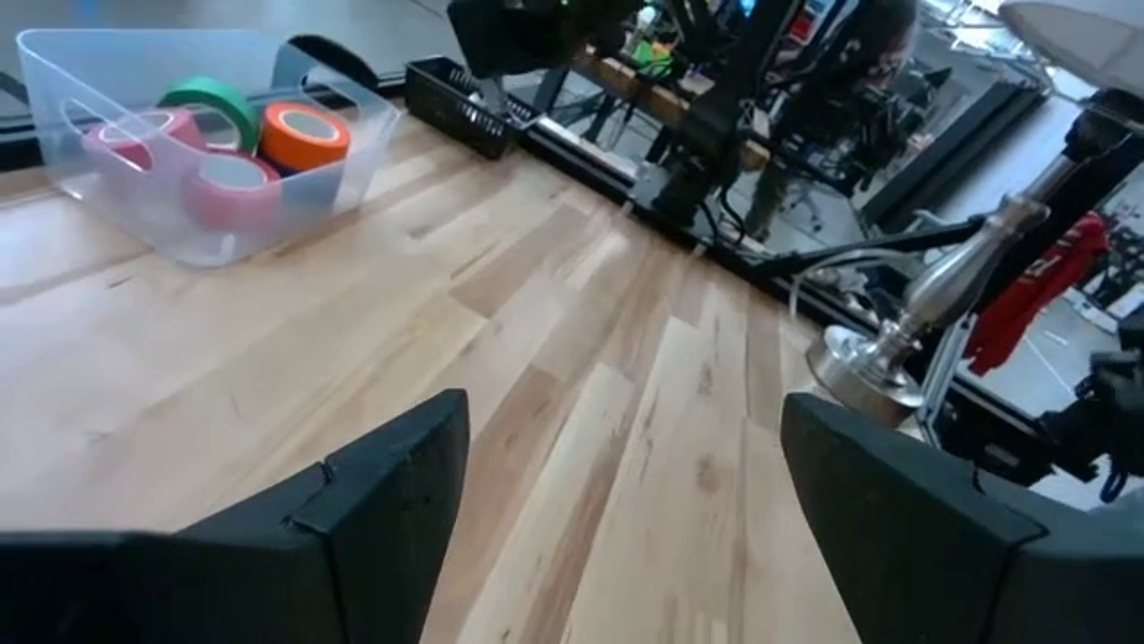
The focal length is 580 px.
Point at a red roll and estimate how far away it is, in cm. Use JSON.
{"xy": [233, 190], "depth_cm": 33.3}
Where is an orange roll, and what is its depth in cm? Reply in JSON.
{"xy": [304, 144], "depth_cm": 42.2}
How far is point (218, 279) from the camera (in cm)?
35.6
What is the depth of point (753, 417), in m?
0.521
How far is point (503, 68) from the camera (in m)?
0.474
